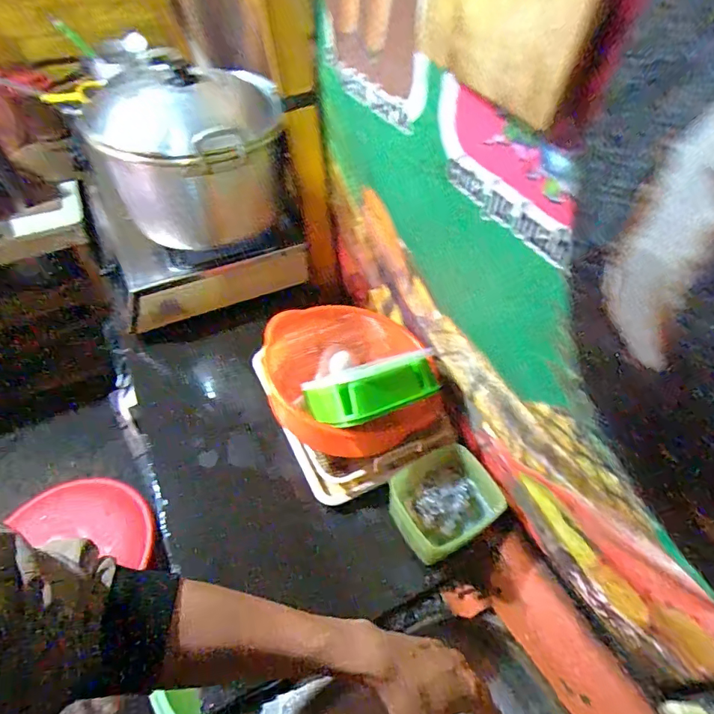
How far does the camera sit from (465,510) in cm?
62.1

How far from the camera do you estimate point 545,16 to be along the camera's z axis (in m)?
0.270

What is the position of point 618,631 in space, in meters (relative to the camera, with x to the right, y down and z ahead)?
(0.298, 0.313, 0.517)

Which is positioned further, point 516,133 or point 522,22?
point 516,133

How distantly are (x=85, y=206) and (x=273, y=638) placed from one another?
1410mm

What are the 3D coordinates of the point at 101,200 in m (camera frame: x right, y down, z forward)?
(-0.790, -0.482, 1.401)

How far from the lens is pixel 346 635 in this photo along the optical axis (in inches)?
15.07

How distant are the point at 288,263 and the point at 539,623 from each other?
72.6 cm

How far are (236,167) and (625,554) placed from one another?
0.716 m

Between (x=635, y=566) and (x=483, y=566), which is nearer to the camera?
(x=635, y=566)

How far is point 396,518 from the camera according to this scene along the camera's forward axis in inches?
24.37

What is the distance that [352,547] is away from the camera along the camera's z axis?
2.212 ft

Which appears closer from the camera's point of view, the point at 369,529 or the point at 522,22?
the point at 522,22

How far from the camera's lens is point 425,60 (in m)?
0.400

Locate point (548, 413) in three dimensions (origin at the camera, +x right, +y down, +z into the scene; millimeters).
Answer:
(189, 56, 448)

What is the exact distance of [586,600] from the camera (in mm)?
540

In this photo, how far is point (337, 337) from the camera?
875 millimetres

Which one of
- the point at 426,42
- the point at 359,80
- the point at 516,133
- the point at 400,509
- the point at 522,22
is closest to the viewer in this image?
the point at 522,22

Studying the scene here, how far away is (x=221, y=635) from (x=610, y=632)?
0.447 metres

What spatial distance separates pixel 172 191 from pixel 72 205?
871 mm

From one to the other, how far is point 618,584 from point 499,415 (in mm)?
216

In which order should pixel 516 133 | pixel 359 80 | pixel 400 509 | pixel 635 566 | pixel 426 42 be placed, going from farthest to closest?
pixel 400 509 → pixel 359 80 → pixel 635 566 → pixel 426 42 → pixel 516 133

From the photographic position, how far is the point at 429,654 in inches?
15.60
